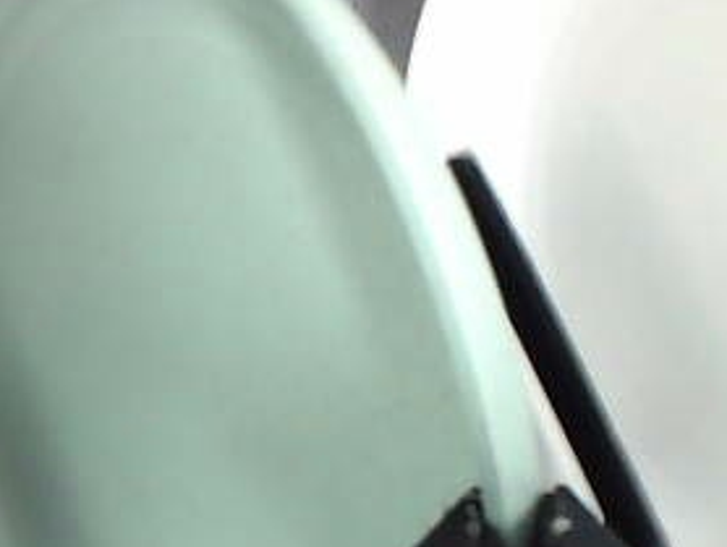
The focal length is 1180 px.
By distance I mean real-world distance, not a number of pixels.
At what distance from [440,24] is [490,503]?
0.671 ft

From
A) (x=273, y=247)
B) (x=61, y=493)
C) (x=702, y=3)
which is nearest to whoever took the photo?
(x=273, y=247)

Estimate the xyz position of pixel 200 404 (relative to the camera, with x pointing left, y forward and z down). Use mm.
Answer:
(25, 185, 20)

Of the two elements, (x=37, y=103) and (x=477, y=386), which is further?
(x=37, y=103)

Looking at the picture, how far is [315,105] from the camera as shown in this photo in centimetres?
15.2

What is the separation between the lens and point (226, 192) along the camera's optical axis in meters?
0.171

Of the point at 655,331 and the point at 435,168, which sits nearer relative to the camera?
the point at 435,168

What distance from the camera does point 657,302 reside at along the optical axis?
0.289 meters

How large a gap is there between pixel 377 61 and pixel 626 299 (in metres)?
0.177

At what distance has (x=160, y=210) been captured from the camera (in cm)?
18.2

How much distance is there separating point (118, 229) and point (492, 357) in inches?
3.38

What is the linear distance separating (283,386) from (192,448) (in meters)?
0.027

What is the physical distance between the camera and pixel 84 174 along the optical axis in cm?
19.4

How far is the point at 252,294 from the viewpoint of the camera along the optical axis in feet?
0.561

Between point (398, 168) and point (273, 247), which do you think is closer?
point (398, 168)

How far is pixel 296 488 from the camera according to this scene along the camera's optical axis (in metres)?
0.172

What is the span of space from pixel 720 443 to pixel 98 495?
0.479 ft

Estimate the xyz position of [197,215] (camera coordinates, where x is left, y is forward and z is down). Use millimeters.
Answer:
(24, 176, -8)

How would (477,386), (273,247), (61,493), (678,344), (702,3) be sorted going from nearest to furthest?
(477,386) → (273,247) → (61,493) → (702,3) → (678,344)

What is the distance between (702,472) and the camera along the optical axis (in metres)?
0.281

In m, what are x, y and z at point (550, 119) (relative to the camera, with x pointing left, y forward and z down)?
(-0.048, 0.305, -0.040)

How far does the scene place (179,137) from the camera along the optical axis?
6.88 inches
